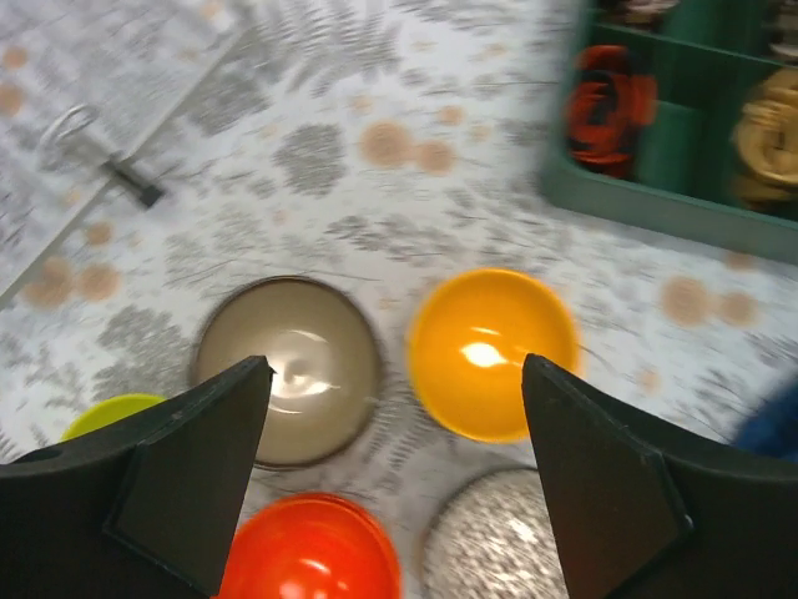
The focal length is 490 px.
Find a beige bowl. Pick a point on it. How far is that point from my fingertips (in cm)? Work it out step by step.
Where the fingertips would meet: pixel (394, 368), depth ≈ 14.9 cm
Beige bowl: pixel (289, 371), depth ≈ 30.6 cm
Ahead = object depth − fingertip depth = 30.6 − 14.9 = 15.7 cm
Right of the fingertips ≈ -6.7 cm
Down from the fingertips ≈ 2.2 cm
Total distance = √(ahead² + right² + down²) = √(15.7² + (-6.7)² + 2.2²) = 17.2 cm
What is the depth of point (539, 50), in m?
0.401
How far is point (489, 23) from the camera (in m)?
0.405
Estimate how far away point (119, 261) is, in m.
0.382
